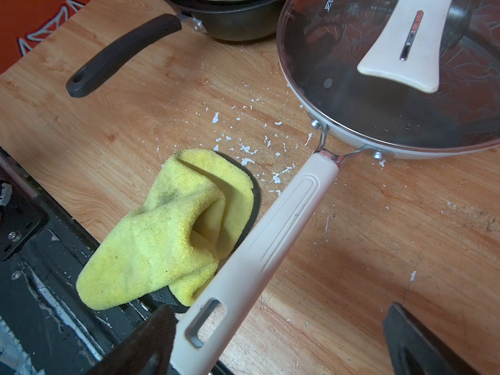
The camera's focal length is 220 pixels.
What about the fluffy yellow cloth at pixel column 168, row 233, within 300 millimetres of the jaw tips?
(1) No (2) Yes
2
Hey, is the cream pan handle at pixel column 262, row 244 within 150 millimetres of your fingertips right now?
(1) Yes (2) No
1
